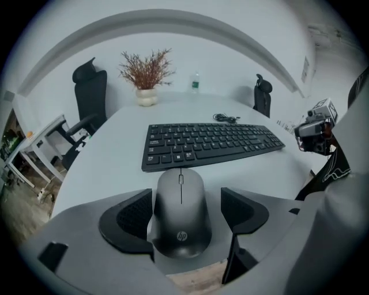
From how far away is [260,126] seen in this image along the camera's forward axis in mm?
288

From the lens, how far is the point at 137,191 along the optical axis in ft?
0.240

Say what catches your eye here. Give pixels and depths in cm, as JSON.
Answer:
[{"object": "keyboard", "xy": [209, 144], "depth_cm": 17.2}, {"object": "rounded dark-grey mouse", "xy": [180, 196], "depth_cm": 8.8}]

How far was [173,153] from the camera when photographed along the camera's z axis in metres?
0.147

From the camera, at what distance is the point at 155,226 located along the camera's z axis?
0.072 meters

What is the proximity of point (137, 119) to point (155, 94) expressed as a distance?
0.693 ft

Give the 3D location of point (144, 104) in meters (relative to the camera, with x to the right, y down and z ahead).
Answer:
(-0.201, -0.206, 0.369)

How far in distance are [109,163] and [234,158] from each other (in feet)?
0.772

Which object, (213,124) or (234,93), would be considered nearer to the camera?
(213,124)

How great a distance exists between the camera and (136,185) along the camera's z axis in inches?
4.29

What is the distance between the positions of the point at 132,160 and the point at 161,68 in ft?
1.382

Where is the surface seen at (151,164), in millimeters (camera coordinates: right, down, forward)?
(-54, 27, 128)

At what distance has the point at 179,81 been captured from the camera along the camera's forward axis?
725 mm

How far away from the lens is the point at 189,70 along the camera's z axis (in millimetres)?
664

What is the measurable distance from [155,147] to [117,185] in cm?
8.8

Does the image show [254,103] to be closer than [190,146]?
No

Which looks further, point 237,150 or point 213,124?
point 213,124

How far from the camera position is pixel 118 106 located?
72.1 centimetres
